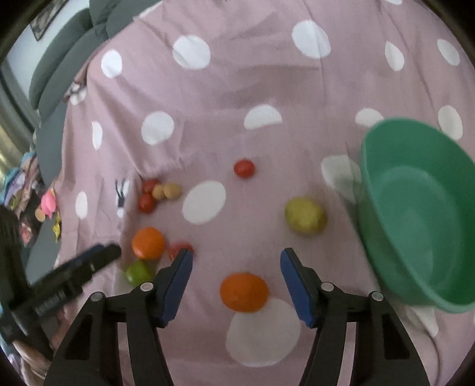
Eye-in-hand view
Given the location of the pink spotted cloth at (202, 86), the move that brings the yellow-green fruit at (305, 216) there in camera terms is 124 mm to the left, 215 mm up and 109 mm forward.
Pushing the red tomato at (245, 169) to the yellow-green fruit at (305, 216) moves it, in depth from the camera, closer
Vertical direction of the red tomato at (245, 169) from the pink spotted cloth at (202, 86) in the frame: down
